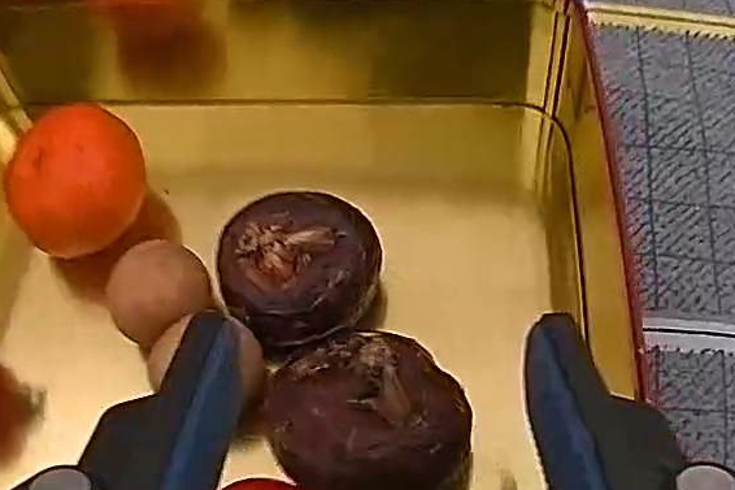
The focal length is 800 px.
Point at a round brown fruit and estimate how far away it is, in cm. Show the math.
Pixel: (298, 257)
Edge pixels: (224, 296), (376, 232)
Size in the image = sqrt((376 - 224)**2 + (296 - 232)**2) = 165 px
Physical size ~ 3.7 cm
Distance = focal length * physical size / size in the image = 800 * 3.7 / 165 = 17.9 cm
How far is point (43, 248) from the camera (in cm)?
18.4
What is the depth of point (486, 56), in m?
0.201
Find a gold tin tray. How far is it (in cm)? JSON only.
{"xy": [435, 99], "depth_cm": 21.1}
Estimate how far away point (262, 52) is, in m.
0.208
